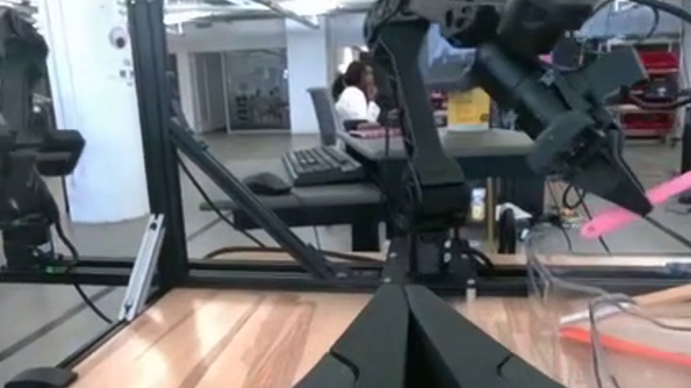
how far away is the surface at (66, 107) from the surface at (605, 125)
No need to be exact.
My estimate is 163 inches.
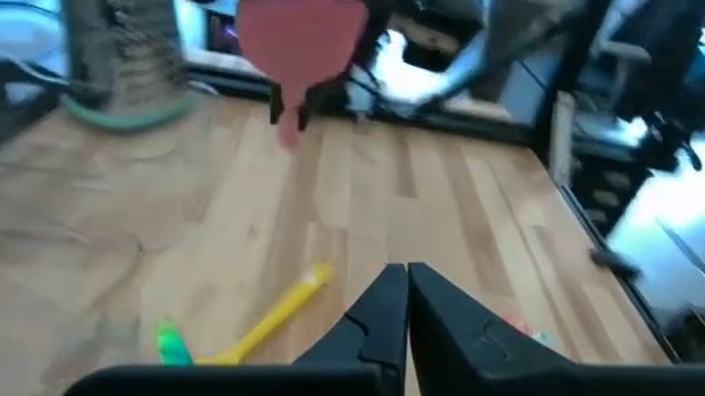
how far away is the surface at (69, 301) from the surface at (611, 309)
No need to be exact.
My estimate is 20 inches.
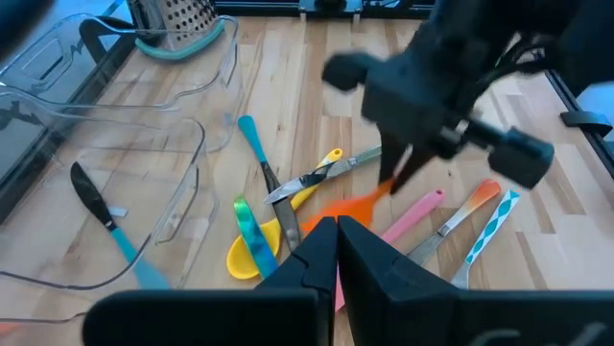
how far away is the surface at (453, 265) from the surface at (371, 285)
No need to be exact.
My estimate is 11 inches.
